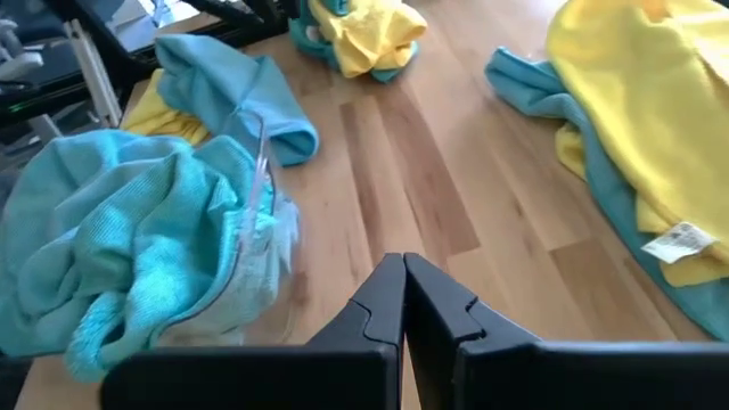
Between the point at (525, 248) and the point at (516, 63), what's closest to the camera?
It looks like the point at (525, 248) is nearer.
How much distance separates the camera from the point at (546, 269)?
Its depth is about 10.7 in.
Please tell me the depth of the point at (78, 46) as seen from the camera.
20.2 in, roughly.
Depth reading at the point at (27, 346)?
Estimated at 9.7 in.
